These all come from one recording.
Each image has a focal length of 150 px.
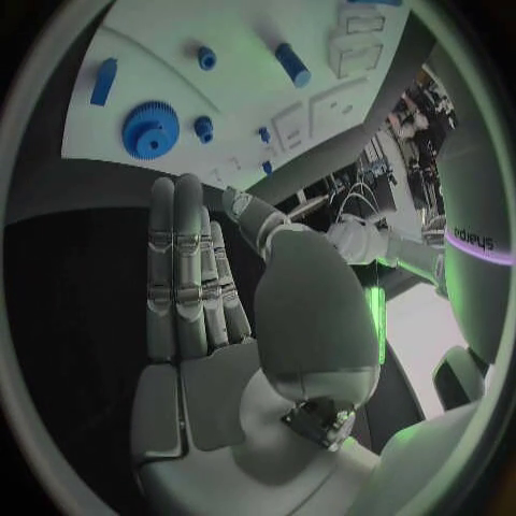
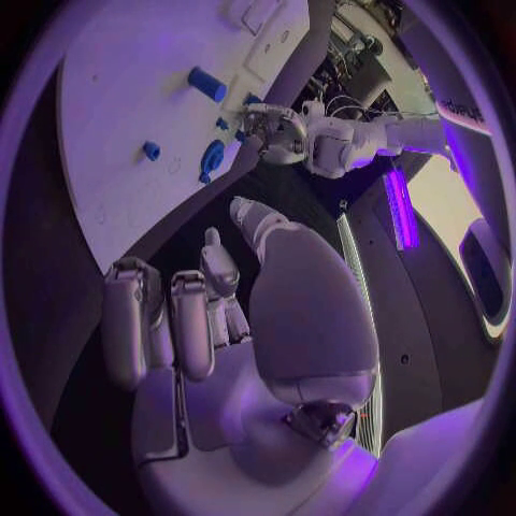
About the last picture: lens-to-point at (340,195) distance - 233.3 cm
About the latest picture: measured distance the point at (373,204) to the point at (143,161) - 270.1 cm
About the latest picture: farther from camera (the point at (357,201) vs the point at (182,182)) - the point at (357,201)
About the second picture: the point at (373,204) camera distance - 179.1 cm
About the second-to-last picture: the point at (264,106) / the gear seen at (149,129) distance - 14.3 cm
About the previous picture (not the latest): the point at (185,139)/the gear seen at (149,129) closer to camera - the gear seen at (149,129)
